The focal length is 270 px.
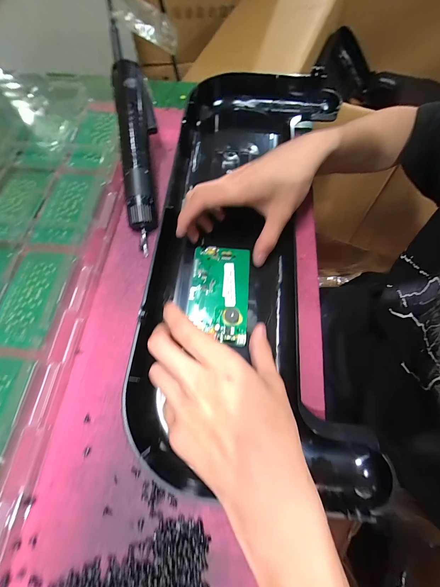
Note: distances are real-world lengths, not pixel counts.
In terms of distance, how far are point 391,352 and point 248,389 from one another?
0.952 ft

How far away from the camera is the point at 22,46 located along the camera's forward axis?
55.4 centimetres

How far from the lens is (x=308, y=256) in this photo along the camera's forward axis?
299mm

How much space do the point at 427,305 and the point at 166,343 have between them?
317 millimetres

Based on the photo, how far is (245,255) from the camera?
0.296 metres

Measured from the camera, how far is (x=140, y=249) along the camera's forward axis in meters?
0.309

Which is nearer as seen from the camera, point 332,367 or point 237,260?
point 237,260

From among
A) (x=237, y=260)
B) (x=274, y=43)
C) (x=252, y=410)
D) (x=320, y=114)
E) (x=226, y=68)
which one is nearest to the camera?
(x=252, y=410)

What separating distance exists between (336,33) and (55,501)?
0.931m

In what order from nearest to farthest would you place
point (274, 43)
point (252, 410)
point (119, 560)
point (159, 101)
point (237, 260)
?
point (252, 410) → point (119, 560) → point (237, 260) → point (159, 101) → point (274, 43)

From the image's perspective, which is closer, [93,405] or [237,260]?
[93,405]

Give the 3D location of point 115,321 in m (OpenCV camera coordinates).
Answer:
(-0.107, 0.029, 0.275)

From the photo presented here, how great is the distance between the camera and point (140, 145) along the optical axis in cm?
30.8

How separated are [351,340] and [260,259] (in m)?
0.234

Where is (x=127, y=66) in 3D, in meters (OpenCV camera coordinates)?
(-0.109, -0.267, 0.314)

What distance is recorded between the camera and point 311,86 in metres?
0.373

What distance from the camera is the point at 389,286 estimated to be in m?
0.353

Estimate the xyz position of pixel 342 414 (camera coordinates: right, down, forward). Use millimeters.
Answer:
(174, 173, 380)

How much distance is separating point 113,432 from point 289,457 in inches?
5.98

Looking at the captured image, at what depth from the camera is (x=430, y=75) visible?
80.1 centimetres

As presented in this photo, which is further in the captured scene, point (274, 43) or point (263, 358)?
point (274, 43)

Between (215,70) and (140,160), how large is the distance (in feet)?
2.312

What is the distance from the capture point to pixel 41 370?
0.797 feet
